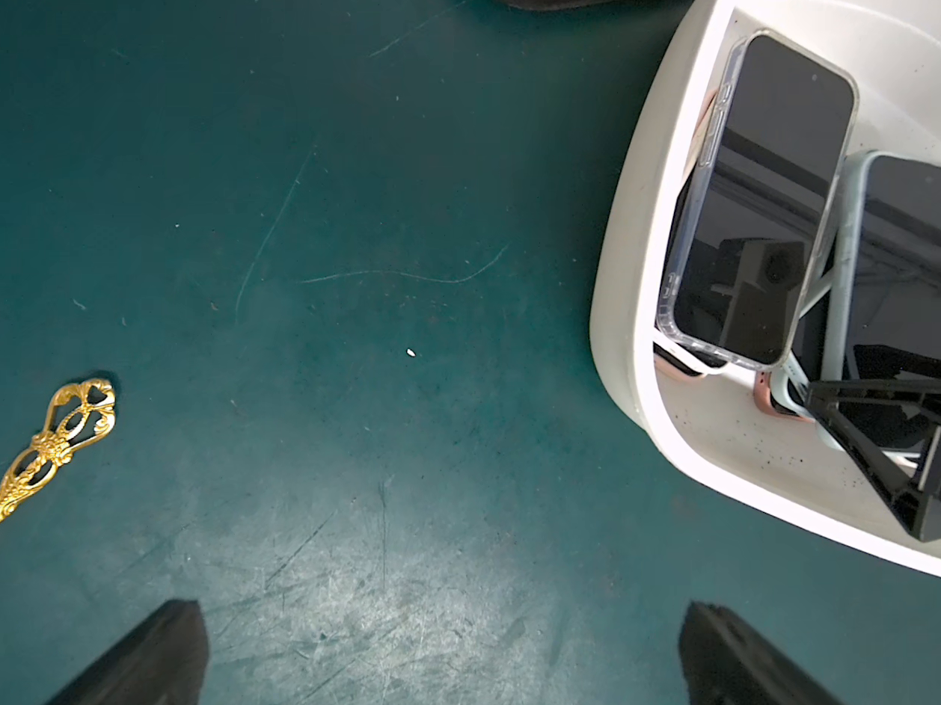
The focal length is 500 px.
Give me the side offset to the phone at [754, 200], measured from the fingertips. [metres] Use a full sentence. Measured left/right from the fingertips, the phone at [754, 200] sits 0.160 m to the right.
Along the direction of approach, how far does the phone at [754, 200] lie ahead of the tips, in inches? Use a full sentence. The along-axis distance from the fingertips to the phone at [754, 200] works out to 7.9 in.
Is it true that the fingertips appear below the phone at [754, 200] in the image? Yes.
